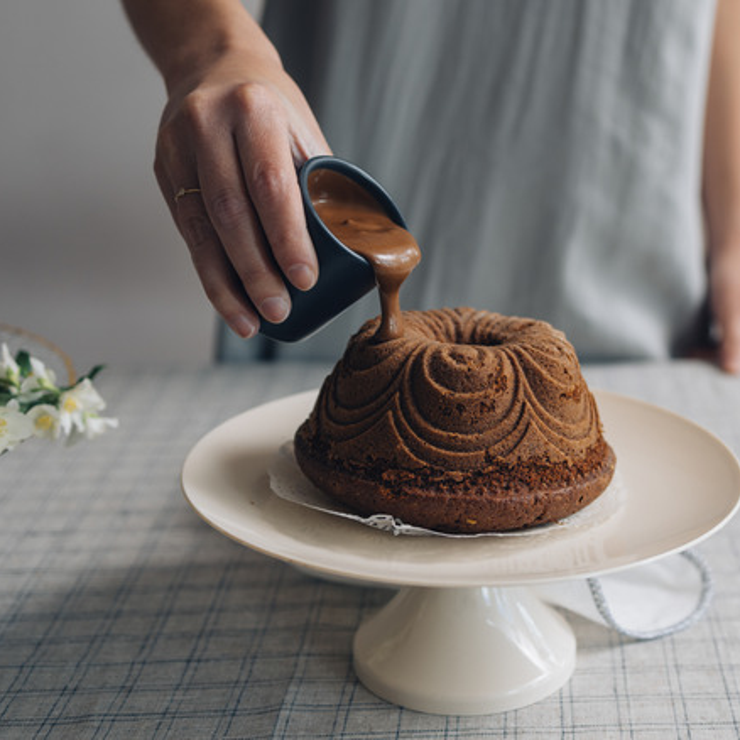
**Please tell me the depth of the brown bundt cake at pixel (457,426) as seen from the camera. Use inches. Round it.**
28

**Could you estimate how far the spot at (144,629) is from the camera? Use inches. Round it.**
30

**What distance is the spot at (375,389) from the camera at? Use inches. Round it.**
28

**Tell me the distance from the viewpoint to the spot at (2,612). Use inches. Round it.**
31

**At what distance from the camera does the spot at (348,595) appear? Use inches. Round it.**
32

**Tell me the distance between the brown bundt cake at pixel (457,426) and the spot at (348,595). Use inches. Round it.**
6

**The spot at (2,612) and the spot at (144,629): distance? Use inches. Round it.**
4

